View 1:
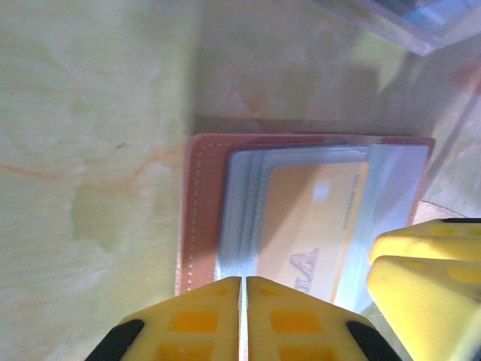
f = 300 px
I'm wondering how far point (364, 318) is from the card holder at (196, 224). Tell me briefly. Around 0.05 metres, point to point.
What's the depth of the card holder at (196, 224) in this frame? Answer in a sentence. Its depth is about 0.09 metres.
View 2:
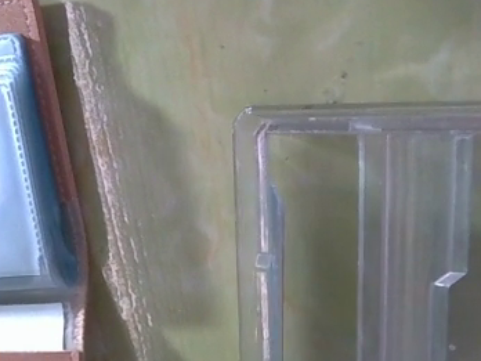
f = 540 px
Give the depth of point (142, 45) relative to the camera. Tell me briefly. Somewhere near 0.15 metres.
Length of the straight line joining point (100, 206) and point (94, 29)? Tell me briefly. approx 0.05 metres
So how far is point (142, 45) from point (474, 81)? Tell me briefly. Close to 0.08 metres.
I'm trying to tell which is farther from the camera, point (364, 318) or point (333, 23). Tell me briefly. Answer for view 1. Probably point (333, 23).
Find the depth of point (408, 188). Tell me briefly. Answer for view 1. Somewhere near 0.17 metres.
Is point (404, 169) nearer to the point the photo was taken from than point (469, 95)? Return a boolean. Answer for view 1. True
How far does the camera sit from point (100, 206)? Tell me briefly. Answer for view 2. Around 0.16 metres.
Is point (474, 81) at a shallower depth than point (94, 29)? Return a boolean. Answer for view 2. True
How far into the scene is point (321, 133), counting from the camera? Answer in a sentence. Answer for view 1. It's roughly 0.12 metres from the lens.
